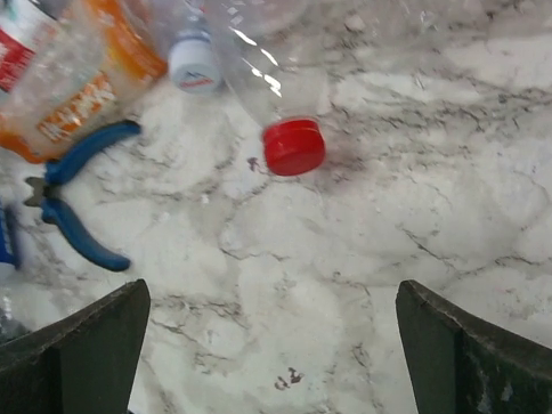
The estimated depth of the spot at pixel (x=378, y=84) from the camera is 25.1 cm.
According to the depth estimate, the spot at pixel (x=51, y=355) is 9.0 cm from the camera.
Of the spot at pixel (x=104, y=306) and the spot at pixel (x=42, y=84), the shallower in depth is the spot at pixel (x=104, y=306).
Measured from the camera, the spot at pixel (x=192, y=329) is 31.1 cm away.
